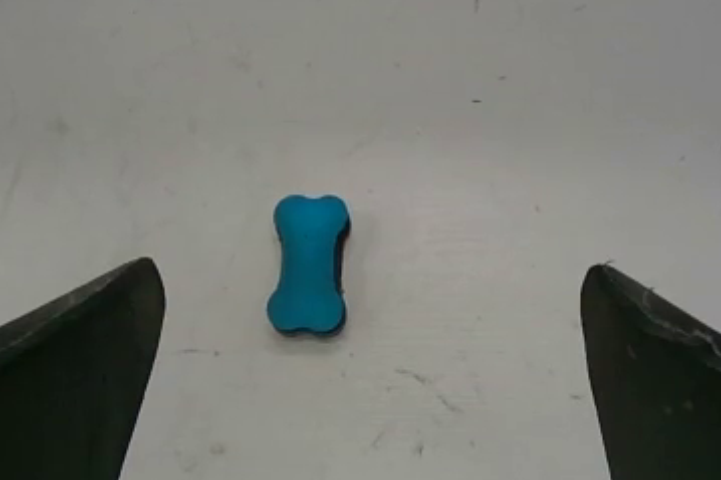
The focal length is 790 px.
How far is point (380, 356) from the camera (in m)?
0.406
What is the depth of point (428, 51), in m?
0.472
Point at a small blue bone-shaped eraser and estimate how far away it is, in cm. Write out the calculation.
Pixel: (306, 304)
Edges: (306, 332), (310, 198)
Apparent size = √((310 - 306)² + (332 - 198)²) = 134 px
Actual size ≈ 7.0 cm
Depth = focal length × actual size / apparent size = 790 × 7.0 / 134 = 41.3 cm
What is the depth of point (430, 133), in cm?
45.3
